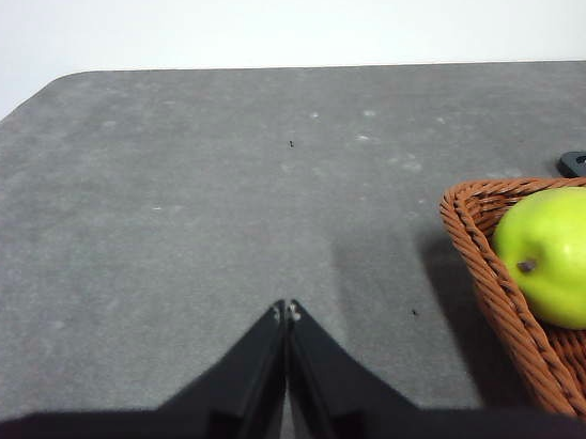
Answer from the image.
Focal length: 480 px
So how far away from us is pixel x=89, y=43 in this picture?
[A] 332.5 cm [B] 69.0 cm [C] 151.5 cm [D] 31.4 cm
B
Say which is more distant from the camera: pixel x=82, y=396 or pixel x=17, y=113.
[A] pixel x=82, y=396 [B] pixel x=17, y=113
B
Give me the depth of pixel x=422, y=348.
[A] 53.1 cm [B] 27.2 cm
B
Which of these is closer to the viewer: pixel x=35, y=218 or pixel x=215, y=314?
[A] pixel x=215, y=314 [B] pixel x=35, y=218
A
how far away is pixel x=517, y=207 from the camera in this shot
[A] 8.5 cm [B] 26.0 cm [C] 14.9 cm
B
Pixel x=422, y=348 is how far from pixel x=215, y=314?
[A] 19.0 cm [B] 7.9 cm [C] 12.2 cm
C
